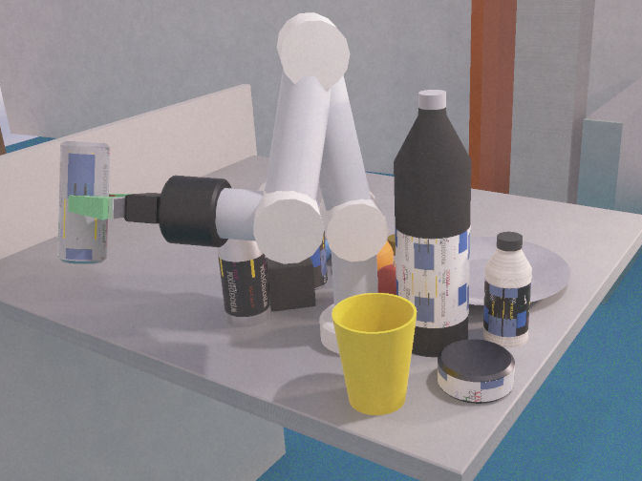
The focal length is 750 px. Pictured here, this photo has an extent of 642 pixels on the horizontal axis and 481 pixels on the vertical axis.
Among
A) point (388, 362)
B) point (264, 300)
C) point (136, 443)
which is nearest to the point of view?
point (388, 362)

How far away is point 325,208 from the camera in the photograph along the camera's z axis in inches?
34.80

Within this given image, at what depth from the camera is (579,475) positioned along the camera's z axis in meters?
1.936

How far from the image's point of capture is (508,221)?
128.2 cm

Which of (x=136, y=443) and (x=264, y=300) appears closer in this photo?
(x=264, y=300)

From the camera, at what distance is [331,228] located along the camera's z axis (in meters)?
0.848

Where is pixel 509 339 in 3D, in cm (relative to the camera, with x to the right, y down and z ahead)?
(22.9, 12.0, 90.5)

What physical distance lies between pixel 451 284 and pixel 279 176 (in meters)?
0.244

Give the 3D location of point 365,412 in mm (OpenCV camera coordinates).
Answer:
(48, 185, 804)

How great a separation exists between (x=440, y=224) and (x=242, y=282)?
0.929ft

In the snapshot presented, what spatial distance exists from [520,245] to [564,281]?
0.185m

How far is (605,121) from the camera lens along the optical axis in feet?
8.270

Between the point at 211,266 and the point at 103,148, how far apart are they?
0.389m

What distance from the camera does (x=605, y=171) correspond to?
2.580 meters

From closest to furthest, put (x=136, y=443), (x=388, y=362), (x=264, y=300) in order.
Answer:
(x=388, y=362) → (x=264, y=300) → (x=136, y=443)

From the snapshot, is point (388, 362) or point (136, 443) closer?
point (388, 362)

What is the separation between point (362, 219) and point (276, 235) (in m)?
0.125

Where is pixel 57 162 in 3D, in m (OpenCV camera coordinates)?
(-0.460, -0.136, 1.320)

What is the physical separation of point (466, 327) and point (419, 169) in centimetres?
21.9

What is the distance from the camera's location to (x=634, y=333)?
100.93 inches

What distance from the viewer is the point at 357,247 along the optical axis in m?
0.860

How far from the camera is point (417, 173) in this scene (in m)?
0.816
